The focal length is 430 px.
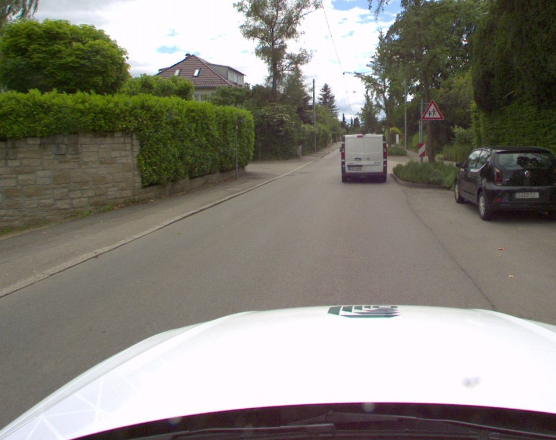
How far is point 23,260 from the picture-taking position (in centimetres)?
698

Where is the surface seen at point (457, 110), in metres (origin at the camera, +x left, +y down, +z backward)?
(-15.78, -9.28, -34.45)

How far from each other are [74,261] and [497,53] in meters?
14.6

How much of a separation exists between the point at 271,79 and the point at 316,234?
31915 mm

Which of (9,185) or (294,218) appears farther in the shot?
(9,185)

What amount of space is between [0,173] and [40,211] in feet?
3.74

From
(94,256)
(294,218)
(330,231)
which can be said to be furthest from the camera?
(294,218)

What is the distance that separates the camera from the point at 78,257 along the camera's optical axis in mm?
7157

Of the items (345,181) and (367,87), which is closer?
(345,181)

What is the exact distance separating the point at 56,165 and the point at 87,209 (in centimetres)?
121

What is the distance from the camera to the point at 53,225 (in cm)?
961

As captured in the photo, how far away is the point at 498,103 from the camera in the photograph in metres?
15.7

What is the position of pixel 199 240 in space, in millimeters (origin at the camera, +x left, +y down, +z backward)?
(1245, 293, -7790)

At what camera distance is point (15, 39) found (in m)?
11.4

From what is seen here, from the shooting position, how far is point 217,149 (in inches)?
698

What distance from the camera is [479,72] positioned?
52.8 ft

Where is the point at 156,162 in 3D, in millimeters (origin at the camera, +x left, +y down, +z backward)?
(3345, -1676, -12949)

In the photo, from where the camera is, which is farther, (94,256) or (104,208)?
(104,208)

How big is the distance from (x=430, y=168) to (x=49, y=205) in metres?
11.1

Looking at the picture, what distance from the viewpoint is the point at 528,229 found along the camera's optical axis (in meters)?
7.00

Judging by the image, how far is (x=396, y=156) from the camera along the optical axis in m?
36.1

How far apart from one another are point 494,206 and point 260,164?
25.2m

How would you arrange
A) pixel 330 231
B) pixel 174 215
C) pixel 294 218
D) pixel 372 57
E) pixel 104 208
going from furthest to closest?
pixel 372 57 → pixel 104 208 → pixel 174 215 → pixel 294 218 → pixel 330 231
